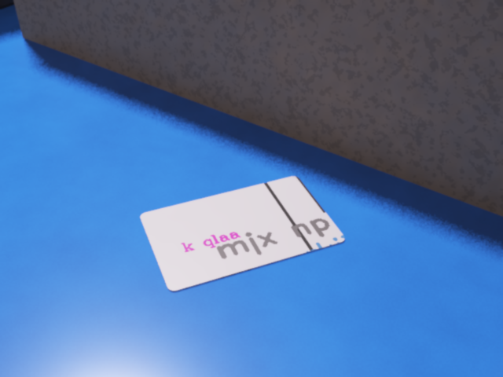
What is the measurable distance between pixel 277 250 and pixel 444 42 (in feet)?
0.391

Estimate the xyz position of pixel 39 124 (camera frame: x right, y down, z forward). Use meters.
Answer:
(-0.127, -0.038, 0.347)

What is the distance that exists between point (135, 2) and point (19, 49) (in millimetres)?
124

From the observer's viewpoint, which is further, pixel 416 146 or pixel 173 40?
pixel 173 40

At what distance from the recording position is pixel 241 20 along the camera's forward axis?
315 millimetres

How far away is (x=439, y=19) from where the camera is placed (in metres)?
0.253

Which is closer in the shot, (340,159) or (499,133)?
(499,133)

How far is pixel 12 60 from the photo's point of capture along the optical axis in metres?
0.412

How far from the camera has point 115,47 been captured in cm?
38.6

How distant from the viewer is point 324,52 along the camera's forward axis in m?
0.296

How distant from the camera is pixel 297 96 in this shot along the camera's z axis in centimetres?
32.0

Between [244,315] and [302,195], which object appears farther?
[302,195]

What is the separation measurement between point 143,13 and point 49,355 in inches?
8.58

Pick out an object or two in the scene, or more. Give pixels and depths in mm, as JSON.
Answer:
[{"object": "card", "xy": [237, 232], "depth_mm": 274}]

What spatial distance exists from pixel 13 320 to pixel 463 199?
0.218 metres

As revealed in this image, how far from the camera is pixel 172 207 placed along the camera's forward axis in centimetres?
28.8

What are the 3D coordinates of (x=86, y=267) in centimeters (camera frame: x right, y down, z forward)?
(-7.3, 3.5, 25.6)

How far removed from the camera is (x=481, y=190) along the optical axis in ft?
0.937
